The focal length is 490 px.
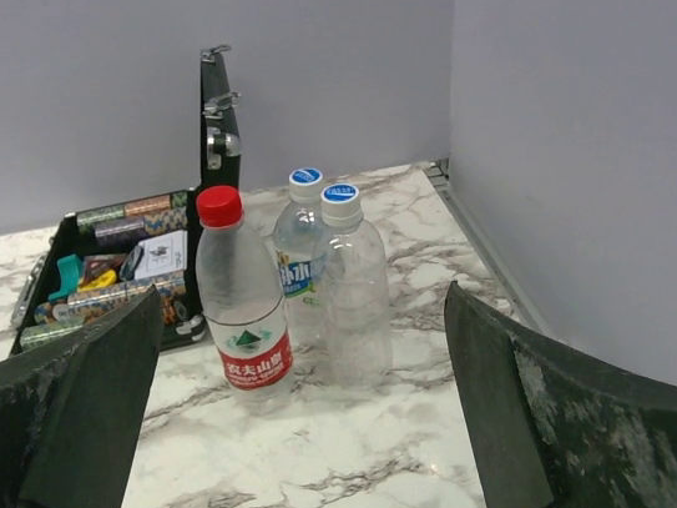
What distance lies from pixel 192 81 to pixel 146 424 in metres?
0.461

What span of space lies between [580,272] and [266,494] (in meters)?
0.369

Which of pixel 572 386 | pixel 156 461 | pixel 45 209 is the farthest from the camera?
pixel 45 209

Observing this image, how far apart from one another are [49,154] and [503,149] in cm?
64.8

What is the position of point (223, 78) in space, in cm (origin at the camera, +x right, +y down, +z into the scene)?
(-13.2, -20.2, 55.0)

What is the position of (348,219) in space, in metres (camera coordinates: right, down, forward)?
(0.007, -0.026, 0.367)

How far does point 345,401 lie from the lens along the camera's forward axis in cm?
47.7

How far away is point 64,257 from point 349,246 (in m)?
0.456

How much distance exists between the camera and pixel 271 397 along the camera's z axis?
1.477 feet

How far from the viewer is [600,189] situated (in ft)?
1.480

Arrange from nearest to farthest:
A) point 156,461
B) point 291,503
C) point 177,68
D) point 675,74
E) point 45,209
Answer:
point 675,74
point 291,503
point 156,461
point 177,68
point 45,209

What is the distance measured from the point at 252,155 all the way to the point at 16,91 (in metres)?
0.338

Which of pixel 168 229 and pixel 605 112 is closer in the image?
pixel 605 112

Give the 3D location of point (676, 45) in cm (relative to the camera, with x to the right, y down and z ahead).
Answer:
(23.5, -14.5, 34.0)

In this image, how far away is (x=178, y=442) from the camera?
0.457 m

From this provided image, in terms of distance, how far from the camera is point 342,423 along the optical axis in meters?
0.458

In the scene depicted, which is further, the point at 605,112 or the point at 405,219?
the point at 405,219

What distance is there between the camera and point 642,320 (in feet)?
1.397

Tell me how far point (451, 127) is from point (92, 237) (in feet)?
1.883

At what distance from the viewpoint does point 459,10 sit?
672 mm

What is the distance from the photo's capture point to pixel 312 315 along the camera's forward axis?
48.6 centimetres

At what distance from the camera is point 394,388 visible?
0.482m

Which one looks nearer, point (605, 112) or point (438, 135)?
point (605, 112)
